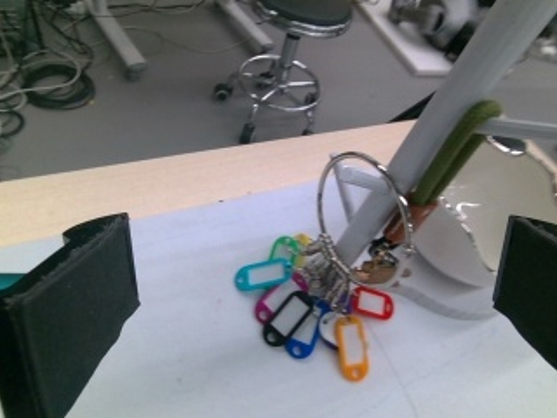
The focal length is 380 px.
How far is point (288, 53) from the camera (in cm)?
127.4
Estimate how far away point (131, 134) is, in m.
1.25
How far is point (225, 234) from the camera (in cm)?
33.2
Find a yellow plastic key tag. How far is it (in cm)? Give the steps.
Pixel: (348, 326)
Edge pixels: (348, 315), (356, 381)
Size in pixels = √((356 − 348)² + (381 − 315)²) = 66 px
Actual size ≈ 4.8 cm
Distance from the camera = focal length × actual size ÷ size in pixels = 380 × 4.8 ÷ 66 = 27.6 cm
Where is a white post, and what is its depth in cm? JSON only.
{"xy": [519, 18], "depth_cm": 13.9}
